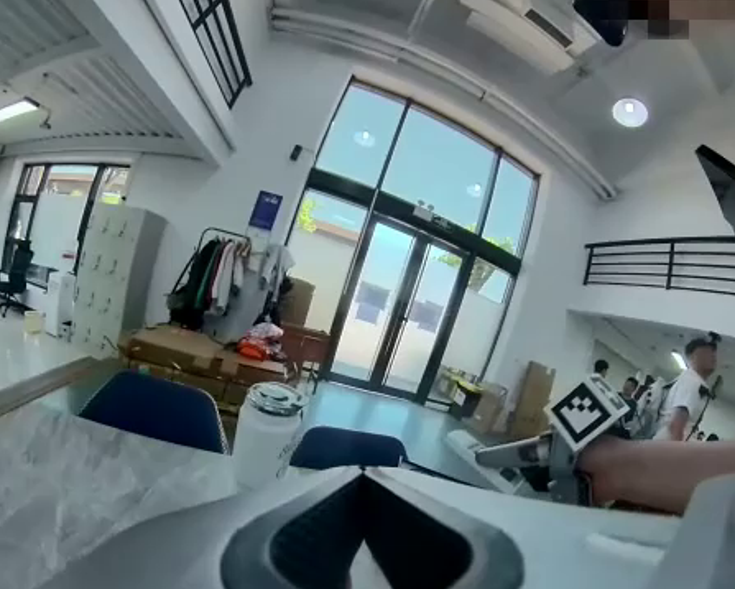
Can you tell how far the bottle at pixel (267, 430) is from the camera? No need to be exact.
0.30 metres
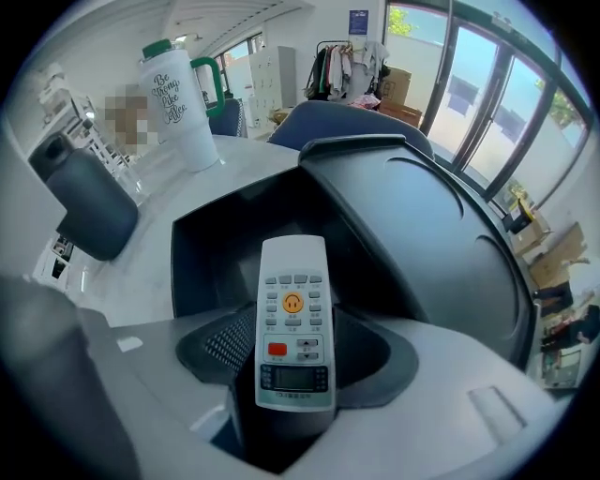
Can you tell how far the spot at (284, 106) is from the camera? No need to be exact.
1.53 metres
